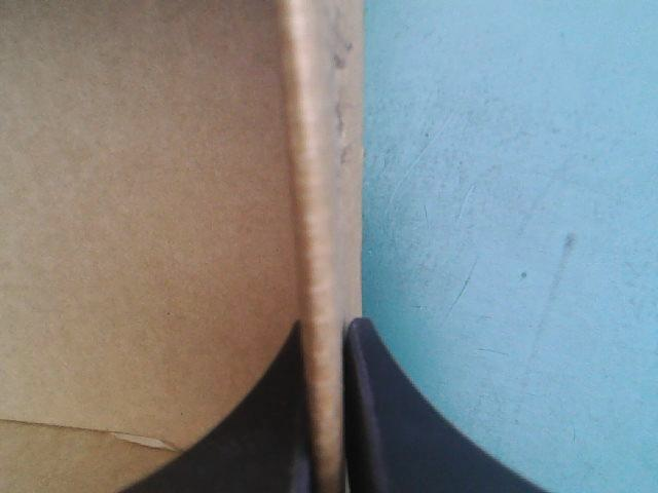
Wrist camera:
Input: Say the depth of the point at (230, 165). [millimeters] Tell me briefly.
Output: The camera is 162 mm from the point at (230, 165).
Input: Where along the depth axis is the point at (516, 344), counting from the camera? [millimeters] Tell me briefly.
Output: It's about 337 mm away.
Input: Is the point at (631, 317) more remote from the camera than the point at (166, 240)?
Output: yes
Input: Is it more than 700 mm from the camera to the point at (494, 224)?
Output: no
Input: what depth is the point at (179, 122) at
[millimeters] Tell me briefly.
Output: That's 160 mm.
Input: Taking depth into account, what's the distance between the point at (631, 317) and the point at (179, 122)? [millimeters] Tell me briefly.
Output: I get 312 mm.
Input: From the camera, how far is the point at (519, 305)? [millimeters] Tell me briefly.
Output: 340 mm or so.
